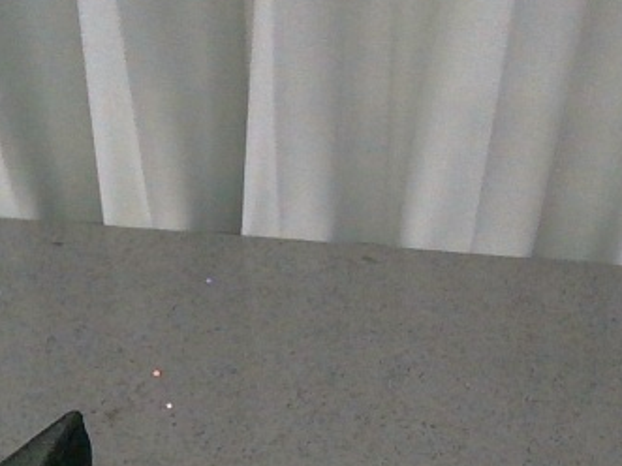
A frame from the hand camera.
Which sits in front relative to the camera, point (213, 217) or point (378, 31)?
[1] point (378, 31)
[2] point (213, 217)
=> 1
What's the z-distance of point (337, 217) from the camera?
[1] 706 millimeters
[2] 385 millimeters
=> 1
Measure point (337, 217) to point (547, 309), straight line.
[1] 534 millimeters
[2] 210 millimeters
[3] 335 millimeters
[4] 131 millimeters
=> 2
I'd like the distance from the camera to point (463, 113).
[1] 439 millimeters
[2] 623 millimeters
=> 2
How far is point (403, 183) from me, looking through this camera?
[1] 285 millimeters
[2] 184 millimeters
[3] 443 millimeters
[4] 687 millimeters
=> 4
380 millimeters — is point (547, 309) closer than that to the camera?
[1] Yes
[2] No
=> 2
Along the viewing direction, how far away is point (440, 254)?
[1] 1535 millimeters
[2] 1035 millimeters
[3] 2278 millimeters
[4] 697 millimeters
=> 4
